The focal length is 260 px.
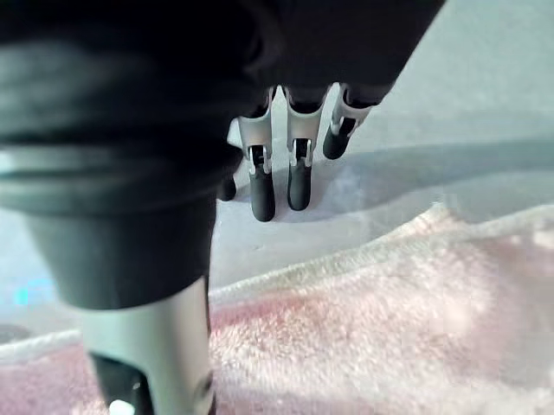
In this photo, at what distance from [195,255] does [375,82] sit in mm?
73

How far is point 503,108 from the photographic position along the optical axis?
176 mm

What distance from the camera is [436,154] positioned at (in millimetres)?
170

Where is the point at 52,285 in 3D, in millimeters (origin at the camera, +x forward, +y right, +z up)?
(144, -120, -38)

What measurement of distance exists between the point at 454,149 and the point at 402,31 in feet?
0.455

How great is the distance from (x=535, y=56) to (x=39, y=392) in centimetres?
38.4

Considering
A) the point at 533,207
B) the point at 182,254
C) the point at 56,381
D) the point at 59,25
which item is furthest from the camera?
the point at 533,207

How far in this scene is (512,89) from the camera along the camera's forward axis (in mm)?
177

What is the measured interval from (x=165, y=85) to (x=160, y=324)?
1.99 inches

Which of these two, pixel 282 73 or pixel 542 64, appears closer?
pixel 282 73

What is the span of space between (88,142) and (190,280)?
3.6 cm

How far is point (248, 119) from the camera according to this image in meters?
0.122

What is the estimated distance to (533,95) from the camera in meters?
0.179

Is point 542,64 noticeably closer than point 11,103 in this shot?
No

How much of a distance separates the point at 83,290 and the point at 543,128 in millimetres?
275

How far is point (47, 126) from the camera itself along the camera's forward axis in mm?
42

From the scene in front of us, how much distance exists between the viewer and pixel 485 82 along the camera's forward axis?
0.174 m

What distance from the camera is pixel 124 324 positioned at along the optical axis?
0.058m

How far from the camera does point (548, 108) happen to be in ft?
0.593

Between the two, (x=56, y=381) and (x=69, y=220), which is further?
(x=56, y=381)

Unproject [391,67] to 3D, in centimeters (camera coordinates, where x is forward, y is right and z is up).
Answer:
(7.5, 3.5, 4.3)

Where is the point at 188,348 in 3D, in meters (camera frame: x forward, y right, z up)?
(0.068, -0.021, -0.034)

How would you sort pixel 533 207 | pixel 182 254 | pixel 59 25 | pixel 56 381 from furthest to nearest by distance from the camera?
pixel 533 207, pixel 56 381, pixel 182 254, pixel 59 25
